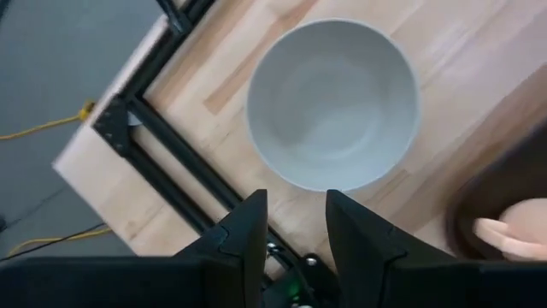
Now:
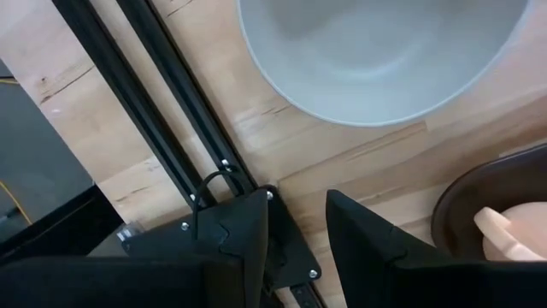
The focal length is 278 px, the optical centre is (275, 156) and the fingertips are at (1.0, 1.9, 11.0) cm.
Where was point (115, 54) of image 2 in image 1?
[178, 191]
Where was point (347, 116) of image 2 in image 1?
[343, 185]
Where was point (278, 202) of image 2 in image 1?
[321, 265]
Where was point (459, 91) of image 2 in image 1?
[410, 140]
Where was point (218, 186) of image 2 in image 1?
[272, 267]
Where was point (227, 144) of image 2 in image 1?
[269, 231]
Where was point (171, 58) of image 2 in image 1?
[216, 183]
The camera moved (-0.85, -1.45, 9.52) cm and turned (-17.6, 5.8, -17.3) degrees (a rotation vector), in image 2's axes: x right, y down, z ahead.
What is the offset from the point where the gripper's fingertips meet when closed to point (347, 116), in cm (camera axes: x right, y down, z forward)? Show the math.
Same point in image 1: (343, 185)
Lens distortion: small
Corrected for the turn = (343, 185) rotated by (17.6, -5.8, 17.3) degrees = (316, 115)
Parallax in x = 316 - 347 = -31 px
Pixels from centre = 316 - 275 = 41 px
Depth = (focal length * move right - pixels from centre * move ahead) / parallax = (278 * (-0.85) - 41 * 9.52) / (-31) = (-236.3 - 390.32) / (-31) = -626.62 / (-31) = 20.2 cm
Right of the camera = (x - centre x) * depth / focal length = (347 - 275) * 20.2 / 278 = 5.2 cm
Down from the camera = (y - centre y) * depth / focal length = (116 - 156) * 20.2 / 278 = -2.9 cm
From the fingertips = (right, down, depth) - fingertips = (5.2, -2.9, 20.2) - (1.0, 1.9, 11.0) = (4.2, -4.8, 9.2) cm
Between the fingers? no
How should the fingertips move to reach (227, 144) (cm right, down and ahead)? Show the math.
Same point in image 1: (269, 231)
Lens distortion: small
Corrected for the turn = (269, 231) rotated by (17.6, -5.8, 17.3) degrees = (233, 136)
Parallax in y = 136 - 144 = -8 px, too small to triangulate
Depth: about 28.0 cm
Right of the camera = (x - centre x) * depth / focal length = (227 - 275) * 28.0 / 278 = -4.8 cm
Down from the camera = (y - centre y) * depth / focal length = (144 - 156) * 28.0 / 278 = -1.2 cm
From the fingertips = (right, down, depth) - fingertips = (-4.8, -1.2, 28.0) - (1.0, 1.9, 11.0) = (-5.8, -3.1, 17.0) cm
Between the fingers? no
